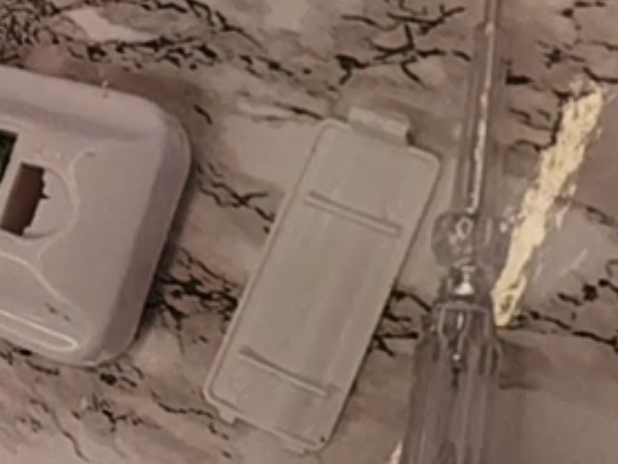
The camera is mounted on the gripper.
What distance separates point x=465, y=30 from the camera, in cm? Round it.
roughly 14 centimeters
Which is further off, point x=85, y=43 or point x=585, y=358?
point x=85, y=43
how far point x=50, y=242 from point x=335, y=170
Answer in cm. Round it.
roughly 5 centimeters
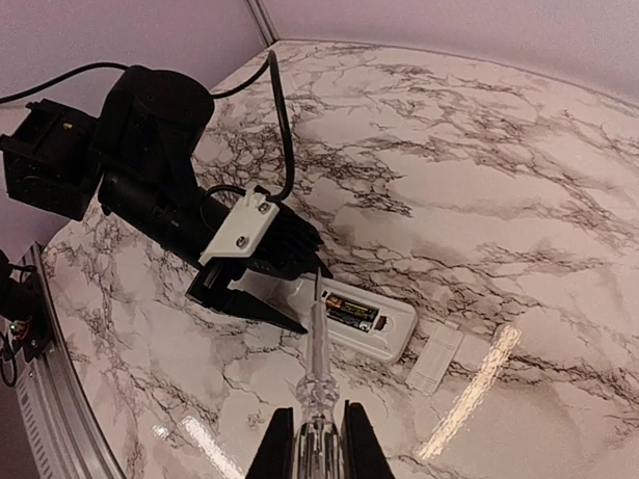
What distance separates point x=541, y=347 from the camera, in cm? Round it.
roughly 23 centimeters
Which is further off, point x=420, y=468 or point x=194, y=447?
point x=194, y=447
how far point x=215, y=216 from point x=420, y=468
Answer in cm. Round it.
roughly 24 centimeters
